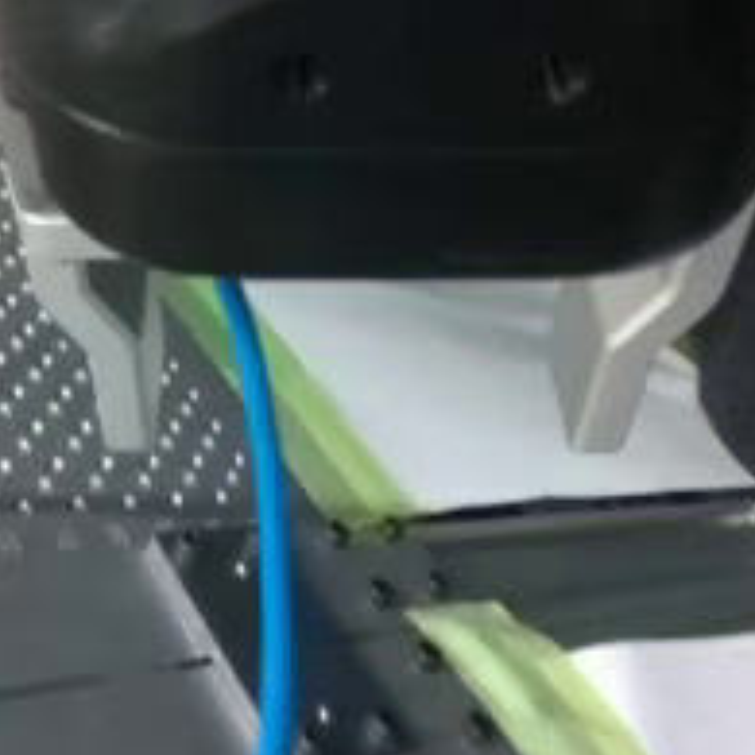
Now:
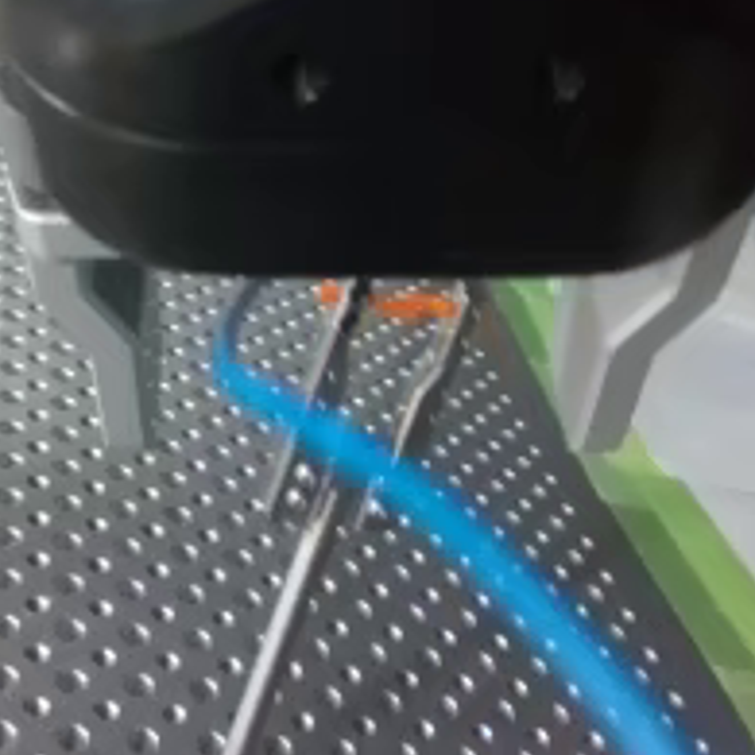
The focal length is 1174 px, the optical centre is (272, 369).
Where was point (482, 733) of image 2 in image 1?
[33, 428]
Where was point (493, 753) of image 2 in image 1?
[43, 441]
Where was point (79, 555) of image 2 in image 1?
out of view
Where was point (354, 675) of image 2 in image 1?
out of view
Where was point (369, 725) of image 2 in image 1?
out of view
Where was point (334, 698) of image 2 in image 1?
out of view
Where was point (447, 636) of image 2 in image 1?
out of view
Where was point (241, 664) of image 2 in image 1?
out of view
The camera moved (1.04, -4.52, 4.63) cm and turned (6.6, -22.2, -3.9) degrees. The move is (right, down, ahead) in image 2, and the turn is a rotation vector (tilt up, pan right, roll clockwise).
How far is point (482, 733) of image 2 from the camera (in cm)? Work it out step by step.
Match in image 1: (33, 428)
Lens distortion: small
With the camera's turn undone = (33, 428) rotated by (-6.6, 22.2, 3.9) degrees = (485, 565)
Disparity in y = 565 - 733 = -168 px
Pixels from centre = 565 - 369 = 196 px
Depth = (focal length * move down - pixels from centre * move ahead) / disparity = (1174 * (-4.52) - 196 * 4.63) / (-168) = (-5306.48 - 907.48) / (-168) = -6213.96 / (-168) = 37.0 cm
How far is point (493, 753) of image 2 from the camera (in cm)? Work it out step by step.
Match in image 1: (43, 441)
Lens distortion: small
With the camera's turn undone = (43, 441) rotated by (-6.6, 22.2, 3.9) degrees = (495, 580)
Disparity in y = 580 - 753 = -173 px
Pixels from centre = 580 - 369 = 211 px
Depth = (focal length * move down - pixels from centre * move ahead) / disparity = (1174 * (-4.52) - 211 * 4.63) / (-173) = (-5306.48 - 976.93) / (-173) = -6283.41 / (-173) = 36.3 cm
